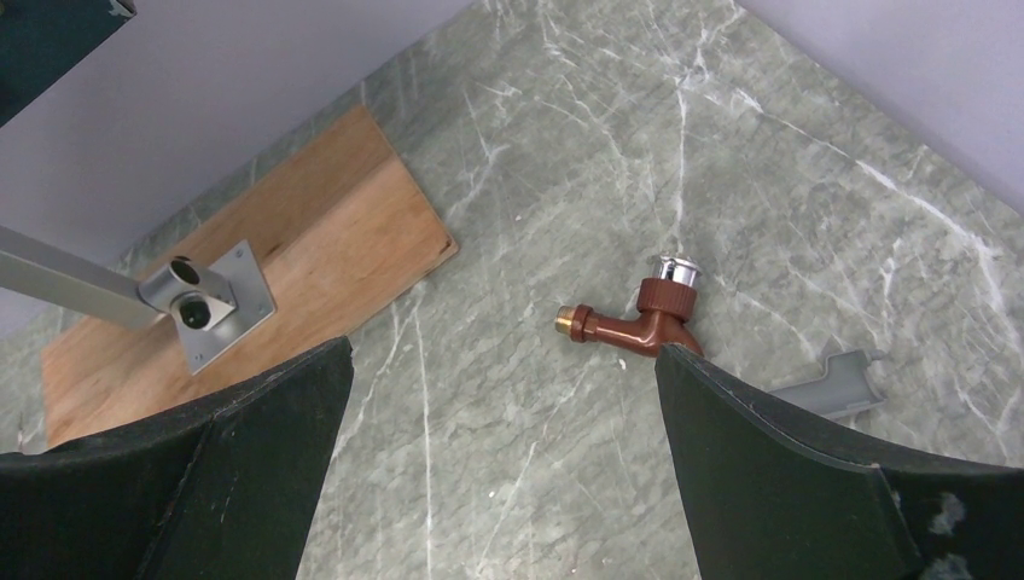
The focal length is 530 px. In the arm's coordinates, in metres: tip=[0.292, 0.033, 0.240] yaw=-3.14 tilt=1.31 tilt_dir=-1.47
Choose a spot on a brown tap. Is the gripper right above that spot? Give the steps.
Brown tap: at (667, 299)
Going straight down, the gripper lands at: (634, 449)
Error right in the image ≈ 0.035 m
Error up in the image ≈ 0.090 m
Image right, in the arm's axes = (cos(yaw), sin(yaw)) = (cos(-3.14), sin(-3.14)) = (-1.000, -0.002)
Image up, in the arm's axes = (-sin(yaw), cos(yaw)) = (0.002, -1.000)
Move = error right × image right + error up × image up = 0.035 × (-1.000, -0.002) + 0.090 × (0.002, -1.000) = (-0.035, -0.090) m
New position = tip + move = (0.292, 0.033) + (-0.035, -0.090) = (0.257, -0.057) m
Distance to move = √((-0.035)² + (-0.090)²) = 0.097 m
Lined up (within 0.02 m)? 0.097 ≥ 0.02, so no
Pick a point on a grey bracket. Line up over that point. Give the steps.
Grey bracket: at (837, 395)
Going straight down, the gripper lands at: (634, 449)
Error right in the image ≈ 0.126 m
Error up in the image ≈ 0.026 m
Image right, in the arm's axes = (cos(yaw), sin(yaw)) = (cos(-3.14), sin(-3.14)) = (-1.000, -0.002)
Image up, in the arm's axes = (-sin(yaw), cos(yaw)) = (0.002, -1.000)
Move = error right × image right + error up × image up = 0.126 × (-1.000, -0.002) + 0.026 × (0.002, -1.000) = (-0.126, -0.026) m
New position = tip + move = (0.292, 0.033) + (-0.126, -0.026) = (0.166, 0.007) m
Distance to move = √((-0.126)² + (-0.026)²) = 0.129 m
Lined up already (within 0.02 m)? 0.129 ≥ 0.02, so no
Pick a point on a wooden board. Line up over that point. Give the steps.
Wooden board: at (339, 224)
Going straight down, the gripper lands at: (634, 449)
Error right in the image ≈ -0.252 m
Error up in the image ≈ 0.210 m
Image right, in the arm's axes = (cos(yaw), sin(yaw)) = (cos(-3.14), sin(-3.14)) = (-1.000, -0.002)
Image up, in the arm's axes = (-sin(yaw), cos(yaw)) = (0.002, -1.000)
Move = error right × image right + error up × image up = -0.252 × (-1.000, -0.002) + 0.210 × (0.002, -1.000) = (0.252, -0.209) m
New position = tip + move = (0.292, 0.033) + (0.252, -0.209) = (0.544, -0.176) m
Distance to move = √(0.252² + (-0.209)²) = 0.327 m
Lined up already (within 0.02 m)? 0.327 ≥ 0.02, so no
